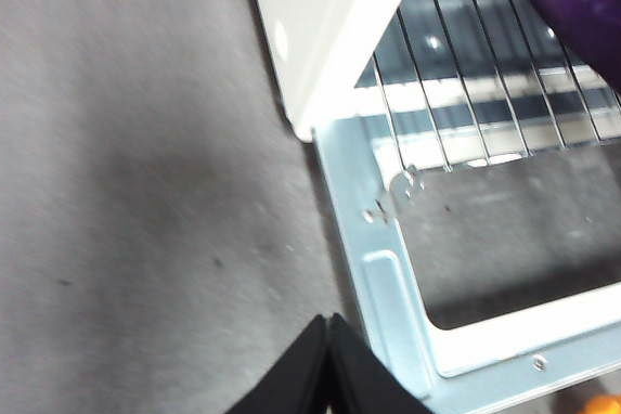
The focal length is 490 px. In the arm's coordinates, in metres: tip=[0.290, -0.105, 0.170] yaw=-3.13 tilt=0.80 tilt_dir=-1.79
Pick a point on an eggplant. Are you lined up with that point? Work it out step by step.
Eggplant: at (608, 13)
Spot straight below the gripper: (264, 379)
Offset right in the image ~ 0.159 m
Offset up in the image ~ 0.176 m
Image right, in the arm's axes = (cos(yaw), sin(yaw)) = (cos(-3.13), sin(-3.13)) = (-1.000, -0.012)
Image up, in the arm's axes = (-sin(yaw), cos(yaw)) = (0.012, -1.000)
Move = offset right * image right + offset up * image up = 0.159 * (-1.000, -0.012) + 0.176 * (0.012, -1.000) = (-0.157, -0.178) m
Target = tip + move = (0.290, -0.105) + (-0.157, -0.178) = (0.133, -0.283) m
Length of the move = sqrt((-0.157)**2 + (-0.178)**2) = 0.237 m
Lined up (within 0.02 m)? 0.237 >= 0.02, so no
